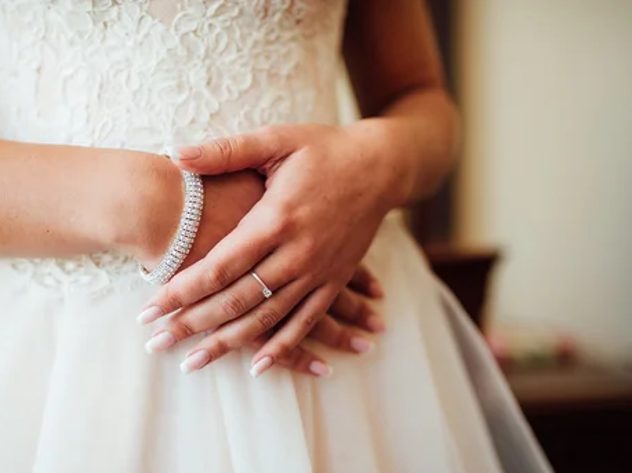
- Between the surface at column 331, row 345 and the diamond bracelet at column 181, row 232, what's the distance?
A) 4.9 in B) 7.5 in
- A
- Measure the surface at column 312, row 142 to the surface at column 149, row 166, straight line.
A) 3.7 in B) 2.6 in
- A
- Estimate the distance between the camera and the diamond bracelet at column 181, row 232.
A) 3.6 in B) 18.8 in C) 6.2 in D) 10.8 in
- B
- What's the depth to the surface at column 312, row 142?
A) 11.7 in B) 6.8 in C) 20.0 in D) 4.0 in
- C
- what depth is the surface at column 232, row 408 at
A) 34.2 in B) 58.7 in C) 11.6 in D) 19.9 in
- D
